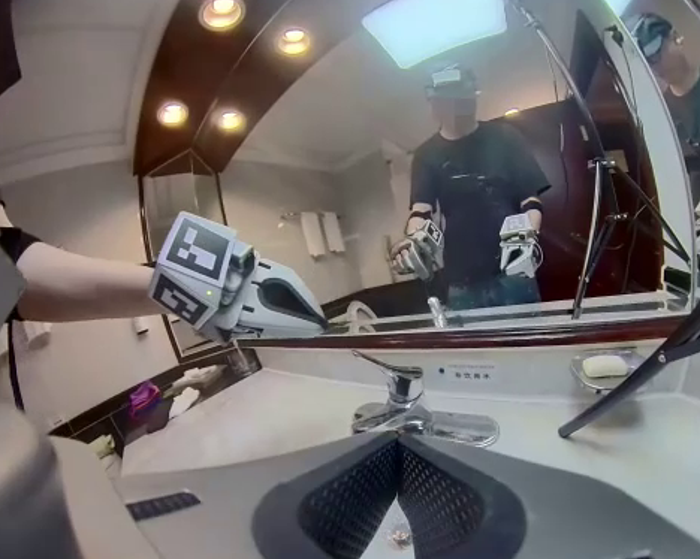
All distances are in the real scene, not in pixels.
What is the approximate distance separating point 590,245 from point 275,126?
1.916 metres

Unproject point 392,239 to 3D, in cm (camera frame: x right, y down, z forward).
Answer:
(36.9, -35.8, 199.8)

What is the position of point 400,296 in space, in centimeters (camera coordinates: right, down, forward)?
(46.1, 15.6, 206.1)

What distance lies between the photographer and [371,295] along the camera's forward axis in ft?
7.280

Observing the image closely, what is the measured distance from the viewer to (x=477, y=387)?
12.59 inches

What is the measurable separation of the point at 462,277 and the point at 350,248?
1.462 metres

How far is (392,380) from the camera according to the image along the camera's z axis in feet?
0.987

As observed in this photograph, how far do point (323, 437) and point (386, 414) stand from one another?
0.565 ft

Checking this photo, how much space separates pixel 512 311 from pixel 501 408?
53.5 cm

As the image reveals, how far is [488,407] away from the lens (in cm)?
28.5

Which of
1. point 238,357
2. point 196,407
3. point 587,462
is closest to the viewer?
point 587,462

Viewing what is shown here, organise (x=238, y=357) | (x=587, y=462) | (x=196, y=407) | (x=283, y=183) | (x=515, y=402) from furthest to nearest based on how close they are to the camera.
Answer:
(x=283, y=183) > (x=238, y=357) > (x=196, y=407) > (x=515, y=402) > (x=587, y=462)

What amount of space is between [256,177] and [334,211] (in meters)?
0.746

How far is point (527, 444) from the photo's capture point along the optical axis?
0.184 metres

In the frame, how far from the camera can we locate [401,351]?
0.413 meters

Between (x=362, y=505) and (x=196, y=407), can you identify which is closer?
(x=362, y=505)

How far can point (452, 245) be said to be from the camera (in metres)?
0.854

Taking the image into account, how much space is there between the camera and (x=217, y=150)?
1.240 metres

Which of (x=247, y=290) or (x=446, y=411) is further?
(x=446, y=411)

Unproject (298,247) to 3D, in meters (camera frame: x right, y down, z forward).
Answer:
(-0.413, -0.259, 1.852)

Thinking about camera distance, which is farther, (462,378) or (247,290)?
(462,378)

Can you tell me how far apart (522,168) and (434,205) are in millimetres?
371

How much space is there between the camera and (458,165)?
784mm
